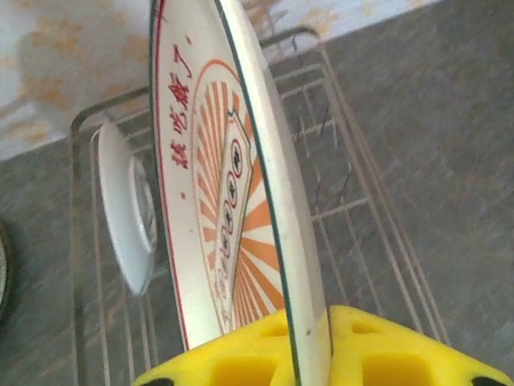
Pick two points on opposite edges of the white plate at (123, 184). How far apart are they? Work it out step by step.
Physical size ≈ 16.7 cm
Edge pixels: (113, 124), (144, 292)
Apparent size = √((144 - 113)² + (292 - 124)²) = 171 px
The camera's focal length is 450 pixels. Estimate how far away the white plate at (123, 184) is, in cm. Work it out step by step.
Distance = focal length · physical size / apparent size = 450 · 16.7 / 171 = 43.9 cm
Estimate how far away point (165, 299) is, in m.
0.52
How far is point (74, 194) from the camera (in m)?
0.59
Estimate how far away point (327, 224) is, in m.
0.52
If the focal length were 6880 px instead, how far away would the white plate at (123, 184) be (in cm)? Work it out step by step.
Distance = focal length · physical size / apparent size = 6880 · 16.7 / 171 = 671.9 cm
